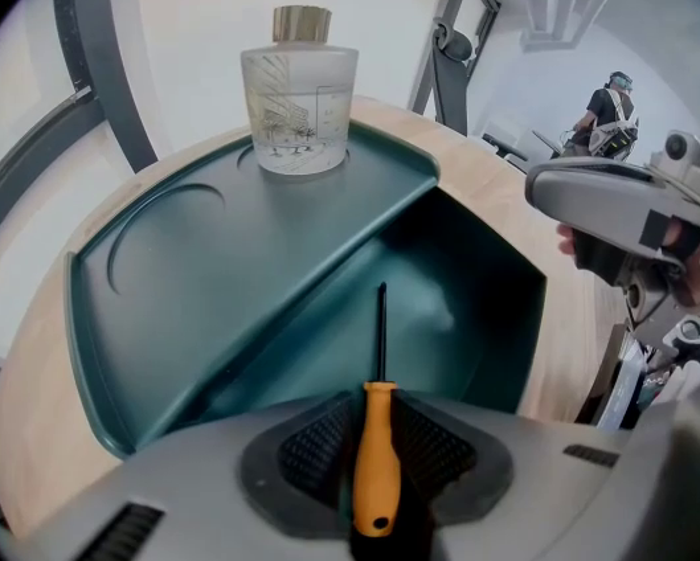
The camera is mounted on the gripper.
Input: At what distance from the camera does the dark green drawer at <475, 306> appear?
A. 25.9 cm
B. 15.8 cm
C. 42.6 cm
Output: B.
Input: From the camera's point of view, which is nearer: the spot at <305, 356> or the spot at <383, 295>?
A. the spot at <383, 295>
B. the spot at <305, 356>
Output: B.
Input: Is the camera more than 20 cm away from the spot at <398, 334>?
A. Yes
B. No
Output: B.
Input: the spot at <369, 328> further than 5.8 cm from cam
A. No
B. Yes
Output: B.
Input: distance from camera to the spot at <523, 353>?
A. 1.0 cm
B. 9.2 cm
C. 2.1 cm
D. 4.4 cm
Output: B.
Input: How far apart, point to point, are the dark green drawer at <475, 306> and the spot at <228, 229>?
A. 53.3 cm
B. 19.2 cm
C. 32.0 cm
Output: B.
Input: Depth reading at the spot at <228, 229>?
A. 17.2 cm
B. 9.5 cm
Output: B.
